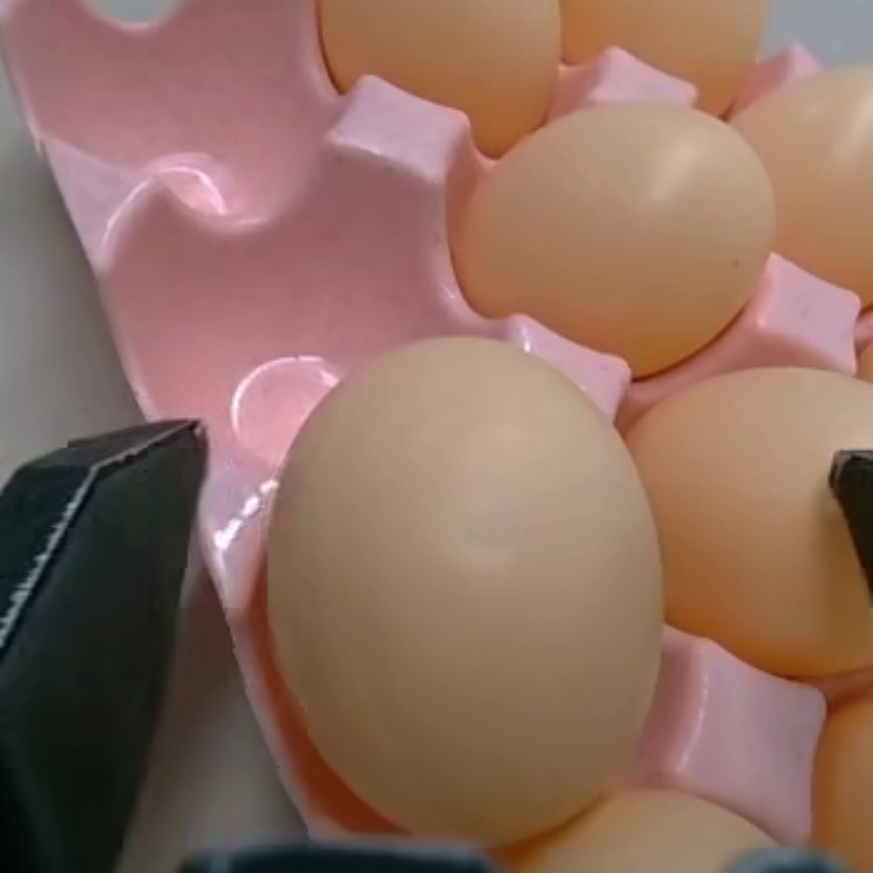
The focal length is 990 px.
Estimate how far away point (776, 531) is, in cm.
11.2
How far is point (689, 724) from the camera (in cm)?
10.6
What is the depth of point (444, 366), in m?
0.100
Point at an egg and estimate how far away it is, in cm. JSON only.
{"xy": [469, 584], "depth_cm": 8.8}
